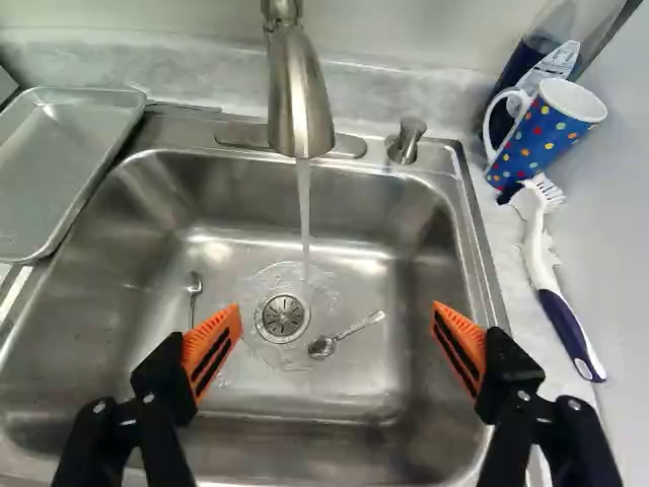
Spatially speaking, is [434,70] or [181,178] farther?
[181,178]

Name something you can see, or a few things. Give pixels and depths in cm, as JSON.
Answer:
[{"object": "flat silver tray", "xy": [62, 162], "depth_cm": 35.9}, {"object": "blue polka-dotted mug", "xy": [544, 132], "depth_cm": 31.0}, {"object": "steel sink", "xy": [426, 274], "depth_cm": 42.7}]

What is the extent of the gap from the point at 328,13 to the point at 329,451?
635mm

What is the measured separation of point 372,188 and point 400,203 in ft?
0.195

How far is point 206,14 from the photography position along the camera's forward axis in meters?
0.350

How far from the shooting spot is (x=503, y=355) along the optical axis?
11.5cm

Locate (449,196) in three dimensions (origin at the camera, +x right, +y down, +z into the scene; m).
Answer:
(0.189, -0.094, 0.395)

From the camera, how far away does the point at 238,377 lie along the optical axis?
17.68 inches

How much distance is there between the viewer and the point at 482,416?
11.9cm

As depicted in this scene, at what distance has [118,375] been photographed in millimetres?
400

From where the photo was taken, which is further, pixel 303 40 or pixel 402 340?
pixel 402 340

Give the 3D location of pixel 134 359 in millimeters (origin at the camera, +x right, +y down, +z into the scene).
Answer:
(-354, 187, 426)

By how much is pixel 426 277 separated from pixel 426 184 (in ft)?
0.525

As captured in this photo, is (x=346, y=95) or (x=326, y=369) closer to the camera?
(x=346, y=95)

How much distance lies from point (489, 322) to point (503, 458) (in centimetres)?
26.5

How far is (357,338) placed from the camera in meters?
0.491

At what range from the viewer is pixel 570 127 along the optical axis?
292 millimetres

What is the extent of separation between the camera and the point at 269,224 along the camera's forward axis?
1.715 ft
